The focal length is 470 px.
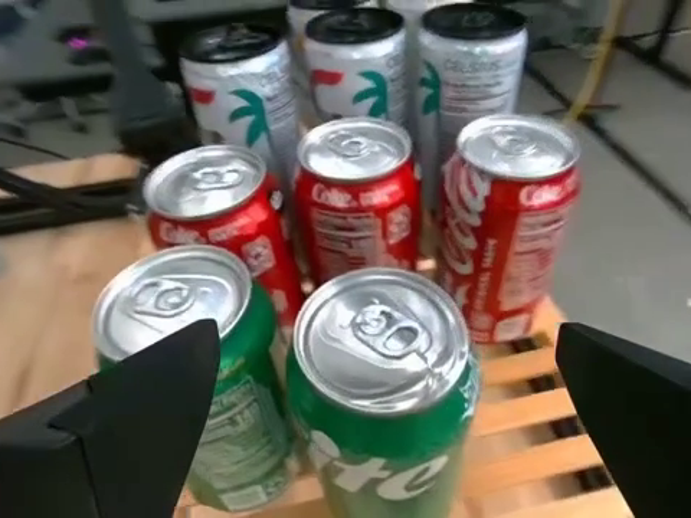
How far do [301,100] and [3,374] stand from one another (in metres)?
0.463

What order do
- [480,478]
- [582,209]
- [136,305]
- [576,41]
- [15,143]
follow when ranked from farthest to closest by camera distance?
[576,41], [15,143], [582,209], [480,478], [136,305]

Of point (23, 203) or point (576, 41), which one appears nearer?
point (23, 203)

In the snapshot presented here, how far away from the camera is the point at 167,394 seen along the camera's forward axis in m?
0.081

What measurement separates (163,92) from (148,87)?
18 millimetres

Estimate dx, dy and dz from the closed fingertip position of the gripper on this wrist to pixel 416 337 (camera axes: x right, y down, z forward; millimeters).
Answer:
(9, 5, 33)

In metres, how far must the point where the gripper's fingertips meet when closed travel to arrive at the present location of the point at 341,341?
0.038

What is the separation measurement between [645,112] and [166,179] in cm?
280.5

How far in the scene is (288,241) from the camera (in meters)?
0.234

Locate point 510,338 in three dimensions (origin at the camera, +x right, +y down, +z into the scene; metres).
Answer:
(0.097, 0.047, 0.271)

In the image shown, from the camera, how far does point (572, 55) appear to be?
2.935 metres

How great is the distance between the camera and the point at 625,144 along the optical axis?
218.9 cm

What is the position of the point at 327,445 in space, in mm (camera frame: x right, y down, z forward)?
(-5, 57, 142)

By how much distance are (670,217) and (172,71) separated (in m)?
1.848

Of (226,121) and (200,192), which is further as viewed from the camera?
(226,121)

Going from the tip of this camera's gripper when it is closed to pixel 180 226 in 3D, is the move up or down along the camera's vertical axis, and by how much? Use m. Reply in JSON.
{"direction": "up", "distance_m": 0.032}

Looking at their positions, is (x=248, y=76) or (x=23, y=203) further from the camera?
(x=23, y=203)

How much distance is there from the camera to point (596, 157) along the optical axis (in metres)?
2.129

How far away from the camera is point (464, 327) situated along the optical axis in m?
0.145

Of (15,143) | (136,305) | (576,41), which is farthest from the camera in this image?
(576,41)

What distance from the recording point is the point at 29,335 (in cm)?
53.9

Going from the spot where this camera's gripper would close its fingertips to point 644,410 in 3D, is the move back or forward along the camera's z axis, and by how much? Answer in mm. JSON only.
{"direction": "back", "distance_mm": 30}

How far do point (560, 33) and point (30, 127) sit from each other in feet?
10.856

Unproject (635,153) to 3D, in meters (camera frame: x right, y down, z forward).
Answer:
(1.353, -0.493, 2.135)

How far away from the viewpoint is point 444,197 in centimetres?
23.2

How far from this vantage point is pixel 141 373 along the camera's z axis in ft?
0.251

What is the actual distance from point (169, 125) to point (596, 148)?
84.62 inches
